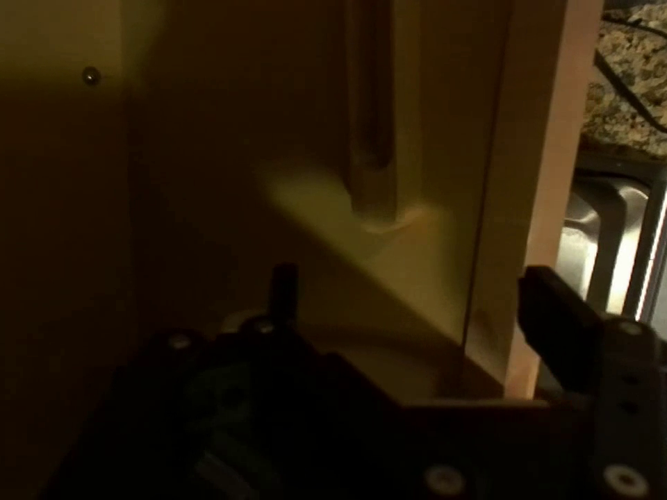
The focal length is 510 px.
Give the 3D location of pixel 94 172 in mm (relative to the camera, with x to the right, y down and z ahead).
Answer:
(-167, -54, 352)

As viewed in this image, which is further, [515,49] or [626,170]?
[626,170]

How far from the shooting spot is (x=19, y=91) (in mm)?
303

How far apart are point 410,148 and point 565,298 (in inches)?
3.82

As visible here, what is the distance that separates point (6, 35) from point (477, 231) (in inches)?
11.30

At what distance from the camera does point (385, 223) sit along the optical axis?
0.23m

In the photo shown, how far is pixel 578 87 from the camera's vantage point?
7.61 inches

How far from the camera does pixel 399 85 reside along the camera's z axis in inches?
8.07

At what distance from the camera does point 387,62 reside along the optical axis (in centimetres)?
20.6

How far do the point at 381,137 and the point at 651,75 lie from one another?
1.729 feet

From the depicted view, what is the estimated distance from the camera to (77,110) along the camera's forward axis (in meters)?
0.33

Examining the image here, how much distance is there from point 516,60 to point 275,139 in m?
0.13

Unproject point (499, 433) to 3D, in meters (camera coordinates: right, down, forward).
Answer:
(0.029, 0.032, 0.090)

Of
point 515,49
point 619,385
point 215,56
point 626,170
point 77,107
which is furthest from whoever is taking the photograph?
point 626,170

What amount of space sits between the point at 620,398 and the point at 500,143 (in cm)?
12.6

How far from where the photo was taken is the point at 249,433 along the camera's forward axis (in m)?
0.12

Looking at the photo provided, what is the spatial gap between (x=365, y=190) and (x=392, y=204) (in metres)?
0.01

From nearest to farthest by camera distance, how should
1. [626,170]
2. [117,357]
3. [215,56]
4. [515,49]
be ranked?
1. [515,49]
2. [215,56]
3. [117,357]
4. [626,170]

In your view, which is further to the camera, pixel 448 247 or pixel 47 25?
pixel 47 25

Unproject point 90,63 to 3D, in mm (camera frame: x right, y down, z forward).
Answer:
(-160, -123, 332)

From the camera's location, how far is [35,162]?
0.32m

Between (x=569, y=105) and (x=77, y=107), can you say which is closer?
(x=569, y=105)

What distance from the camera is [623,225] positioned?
1.671 ft
